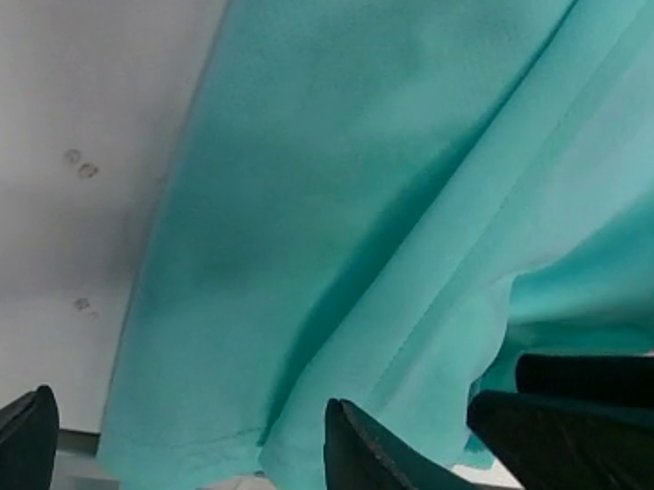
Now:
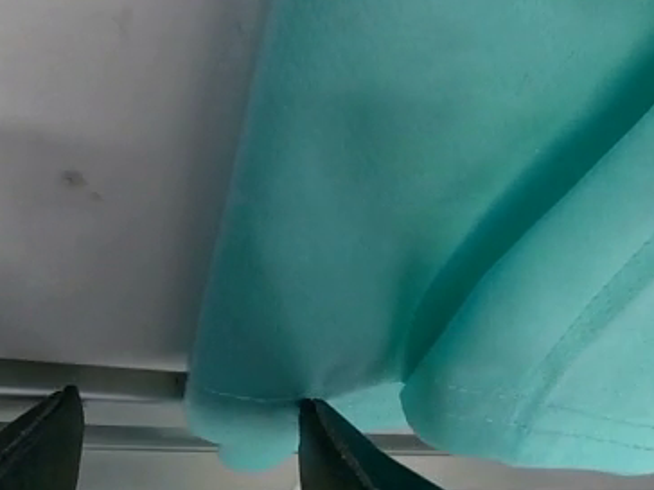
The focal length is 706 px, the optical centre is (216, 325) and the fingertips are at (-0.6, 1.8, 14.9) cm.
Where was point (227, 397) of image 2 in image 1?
[136, 446]
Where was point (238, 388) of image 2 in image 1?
[144, 438]
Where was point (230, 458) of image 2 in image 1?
out of view
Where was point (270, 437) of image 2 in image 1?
[168, 482]
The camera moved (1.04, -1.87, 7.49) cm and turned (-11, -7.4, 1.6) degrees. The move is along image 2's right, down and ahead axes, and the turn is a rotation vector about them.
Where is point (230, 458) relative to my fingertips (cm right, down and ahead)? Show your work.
Match in image 1: out of view, so can't triangulate
Estimated depth: about 16.6 cm
Right of the camera = (x - centre x) * depth / focal length = (230 - 216) * 16.6 / 706 = 0.3 cm
Down from the camera = (y - centre y) * depth / focal length = (458 - 325) * 16.6 / 706 = 3.1 cm
From the fingertips = (right, down, depth) - fingertips = (0.3, 3.1, 16.6) - (-0.6, 1.8, 14.9) = (0.9, 1.3, 1.7) cm
Between the fingers? no
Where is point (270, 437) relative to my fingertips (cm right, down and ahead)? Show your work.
Match in image 1: (168, 482)
Lens distortion: small
Corrected for the turn = (168, 482) rotated by (11, 7.4, -1.6) degrees = (262, 344)
Shift in y = 344 - 437 = -93 px
Pixels from centre = 344 - 325 = 19 px
Depth = (focal length * move down - pixels from centre * move ahead) / shift = (706 * (-1.87) - 19 * 7.49) / (-93) = (-1320.22 - 142.31) / (-93) = -1462.53 / (-93) = 15.7 cm
Right of the camera = (x - centre x) * depth / focal length = (270 - 216) * 15.7 / 706 = 1.2 cm
Down from the camera = (y - centre y) * depth / focal length = (437 - 325) * 15.7 / 706 = 2.5 cm
From the fingertips = (right, down, depth) - fingertips = (1.2, 2.5, 15.7) - (-0.6, 1.8, 14.9) = (1.8, 0.7, 0.8) cm
Between the fingers? maybe
